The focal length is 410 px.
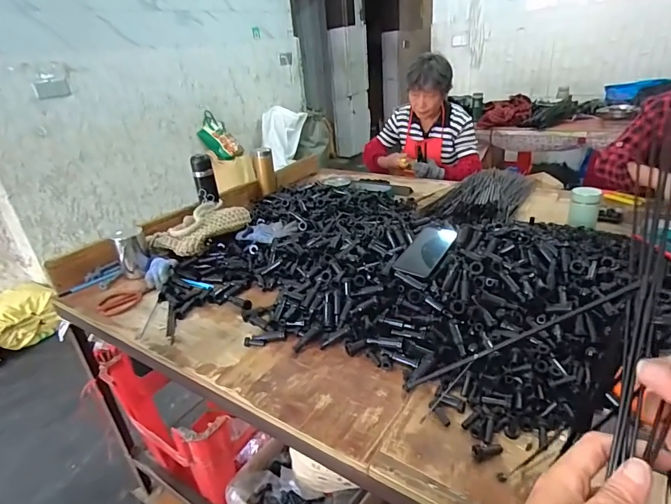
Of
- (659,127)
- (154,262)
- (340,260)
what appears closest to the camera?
(340,260)

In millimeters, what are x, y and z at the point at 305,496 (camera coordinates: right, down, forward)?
(-77, 623, 1037)

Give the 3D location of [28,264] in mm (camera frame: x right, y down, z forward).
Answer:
(-1716, 71, 2240)

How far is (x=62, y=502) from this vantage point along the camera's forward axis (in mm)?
1262

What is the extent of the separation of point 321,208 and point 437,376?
613 millimetres

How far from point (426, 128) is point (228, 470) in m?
1.398

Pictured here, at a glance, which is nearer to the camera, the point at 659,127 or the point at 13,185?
the point at 659,127

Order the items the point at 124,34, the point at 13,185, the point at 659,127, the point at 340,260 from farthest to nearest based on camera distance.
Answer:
the point at 124,34 → the point at 13,185 → the point at 659,127 → the point at 340,260

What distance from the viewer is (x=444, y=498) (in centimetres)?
48.1

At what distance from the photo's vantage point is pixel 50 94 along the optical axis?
6.738 feet

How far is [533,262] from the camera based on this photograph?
0.768 meters

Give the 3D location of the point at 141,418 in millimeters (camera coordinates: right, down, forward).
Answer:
(-553, 473, 1149)

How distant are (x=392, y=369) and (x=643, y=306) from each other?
409mm

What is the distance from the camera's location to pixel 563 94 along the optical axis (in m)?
2.348

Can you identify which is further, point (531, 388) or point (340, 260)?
point (340, 260)

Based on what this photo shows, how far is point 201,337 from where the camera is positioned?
801 millimetres

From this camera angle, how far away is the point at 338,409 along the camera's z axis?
2.011 ft

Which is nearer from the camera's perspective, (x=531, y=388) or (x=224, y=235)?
(x=531, y=388)

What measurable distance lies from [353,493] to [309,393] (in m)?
0.550

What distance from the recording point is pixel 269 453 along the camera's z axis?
1139mm

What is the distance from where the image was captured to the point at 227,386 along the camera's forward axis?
675 millimetres

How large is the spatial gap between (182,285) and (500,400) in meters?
0.708

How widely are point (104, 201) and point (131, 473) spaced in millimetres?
1580
